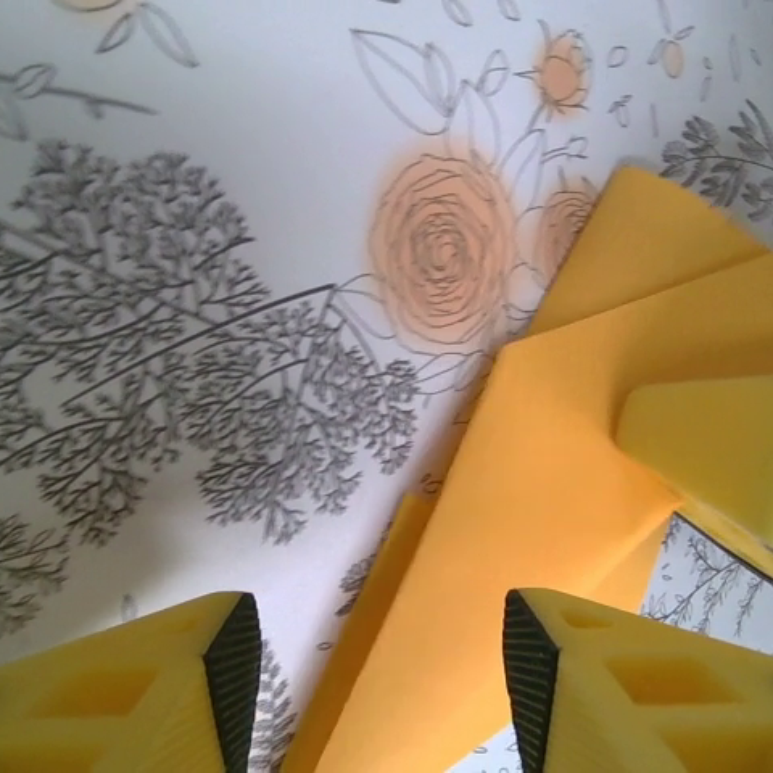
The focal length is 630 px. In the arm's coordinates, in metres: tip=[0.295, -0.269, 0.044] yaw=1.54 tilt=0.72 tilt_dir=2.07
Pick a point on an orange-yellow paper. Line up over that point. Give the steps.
Orange-yellow paper: pixel (545, 506)
Spot straight below the gripper: (286, 559)
Offset right in the image ≈ 0.062 m
Offset up in the image ≈ 0.000 m
Image right, in the arm's axes = (cos(yaw), sin(yaw)) = (cos(1.54), sin(1.54)) = (0.031, 1.000)
Image up, in the arm's axes = (-sin(yaw), cos(yaw)) = (-1.000, 0.031)
Move = offset right · image right + offset up · image up = 0.062 · (0.031, 1.000) + 0.000 · (-1.000, 0.031) = (0.002, 0.062) m
Goal = tip + move = (0.295, -0.269) + (0.002, 0.062) = (0.297, -0.207) m
Distance to move = √(0.002² + 0.062²) = 0.062 m
Lined up already (within 0.02 m)? 0.062 ≥ 0.02, so no
